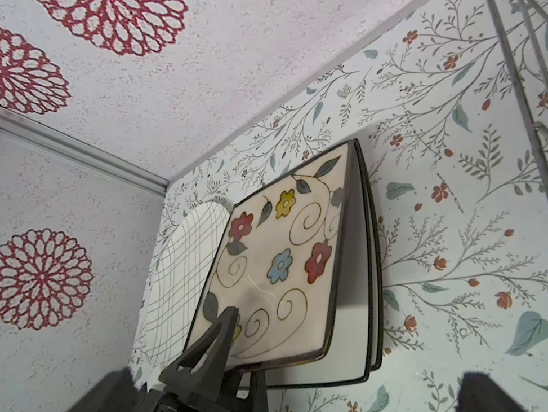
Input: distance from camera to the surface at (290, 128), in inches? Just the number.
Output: 21.8
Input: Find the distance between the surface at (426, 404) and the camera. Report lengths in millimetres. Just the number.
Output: 290
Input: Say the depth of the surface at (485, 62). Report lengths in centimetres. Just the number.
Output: 33.7
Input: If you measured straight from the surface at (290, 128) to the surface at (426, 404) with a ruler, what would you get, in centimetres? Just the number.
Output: 37.4
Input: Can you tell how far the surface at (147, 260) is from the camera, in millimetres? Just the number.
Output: 874
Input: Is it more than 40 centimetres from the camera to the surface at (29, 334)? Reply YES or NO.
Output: YES
